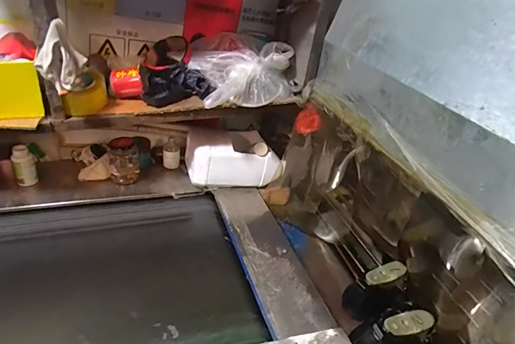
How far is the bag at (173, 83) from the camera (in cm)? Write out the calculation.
Opposite edges: (142, 91), (216, 88)
Real span ≈ 17.7 cm
Span in the image = sqrt((216 - 142)^2 + (91 - 88)^2) = 74 px
Focal length ≈ 360 px
Depth = focal length * real span / span in the image = 360 * 17.7 / 74 = 86.1 cm
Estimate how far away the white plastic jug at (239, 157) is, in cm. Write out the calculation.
Opposite edges: (184, 159), (283, 164)
Real span ≈ 29.2 cm
Span in the image = sqrt((283 - 184)^2 + (164 - 159)^2) = 99 px
Depth = focal length * real span / span in the image = 360 * 29.2 / 99 = 106.2 cm
